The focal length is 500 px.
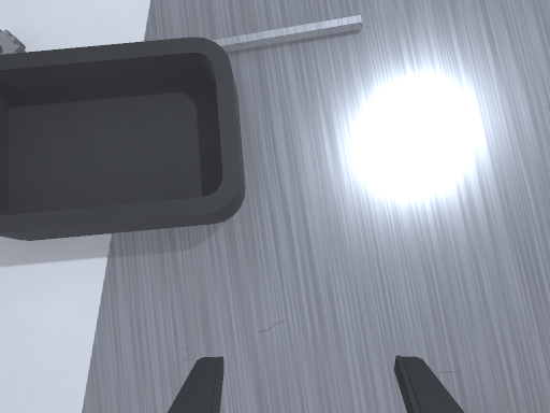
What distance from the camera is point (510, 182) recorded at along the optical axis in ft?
0.779

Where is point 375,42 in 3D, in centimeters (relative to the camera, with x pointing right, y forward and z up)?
(5.0, 25.0, 8.2)

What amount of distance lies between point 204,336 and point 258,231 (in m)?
0.054

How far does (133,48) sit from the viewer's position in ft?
0.717

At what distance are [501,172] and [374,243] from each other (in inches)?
2.77

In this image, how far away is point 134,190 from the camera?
0.235 m

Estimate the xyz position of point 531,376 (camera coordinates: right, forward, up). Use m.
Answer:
(0.114, 0.222, -0.076)

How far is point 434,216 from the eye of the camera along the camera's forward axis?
0.235 metres

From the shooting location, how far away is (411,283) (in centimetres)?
23.0

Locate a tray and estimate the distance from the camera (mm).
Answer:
(118, 139), 240 mm

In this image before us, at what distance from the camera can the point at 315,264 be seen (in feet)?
0.762

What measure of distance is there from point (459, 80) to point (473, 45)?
20 mm

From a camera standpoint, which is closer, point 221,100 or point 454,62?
point 221,100

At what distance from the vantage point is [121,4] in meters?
0.255

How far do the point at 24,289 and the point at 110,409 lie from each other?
0.222 feet

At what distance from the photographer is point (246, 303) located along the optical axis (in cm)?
23.0

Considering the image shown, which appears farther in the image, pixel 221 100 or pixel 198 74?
pixel 198 74
